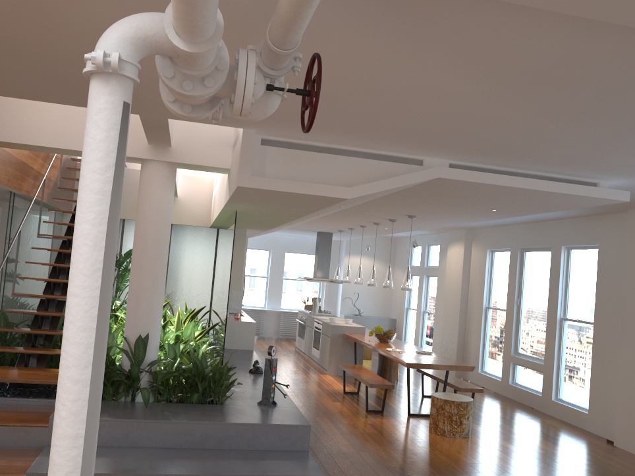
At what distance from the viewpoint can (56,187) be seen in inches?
316

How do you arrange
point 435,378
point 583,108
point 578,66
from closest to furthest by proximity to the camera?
point 578,66
point 583,108
point 435,378

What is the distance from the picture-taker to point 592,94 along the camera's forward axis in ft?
9.99

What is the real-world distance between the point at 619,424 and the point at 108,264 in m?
6.77

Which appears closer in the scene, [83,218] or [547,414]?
[83,218]

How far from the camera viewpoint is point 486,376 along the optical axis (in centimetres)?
977

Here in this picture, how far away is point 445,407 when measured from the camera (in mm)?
6423

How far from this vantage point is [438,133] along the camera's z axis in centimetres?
410

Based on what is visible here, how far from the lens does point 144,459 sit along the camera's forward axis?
4.37 m

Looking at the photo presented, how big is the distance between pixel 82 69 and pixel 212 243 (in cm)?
654

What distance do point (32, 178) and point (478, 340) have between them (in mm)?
7400

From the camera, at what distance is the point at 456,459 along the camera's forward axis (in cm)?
558

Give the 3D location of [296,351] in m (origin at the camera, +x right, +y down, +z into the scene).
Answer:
(-0.44, 2.38, 12.23)

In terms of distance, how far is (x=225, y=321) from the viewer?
20.5 feet

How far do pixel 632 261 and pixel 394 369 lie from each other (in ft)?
13.9

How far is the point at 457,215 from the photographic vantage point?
726 cm

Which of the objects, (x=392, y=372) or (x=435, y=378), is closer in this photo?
(x=435, y=378)

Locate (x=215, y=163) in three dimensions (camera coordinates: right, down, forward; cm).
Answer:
(-96, -70, 549)

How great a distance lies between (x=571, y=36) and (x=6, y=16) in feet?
8.10

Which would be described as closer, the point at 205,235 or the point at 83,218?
the point at 83,218

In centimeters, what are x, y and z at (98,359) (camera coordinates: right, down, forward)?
(-57, 32, 151)

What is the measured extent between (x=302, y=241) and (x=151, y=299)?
30.8ft

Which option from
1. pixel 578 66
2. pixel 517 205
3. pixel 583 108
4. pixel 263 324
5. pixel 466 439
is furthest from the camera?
pixel 263 324
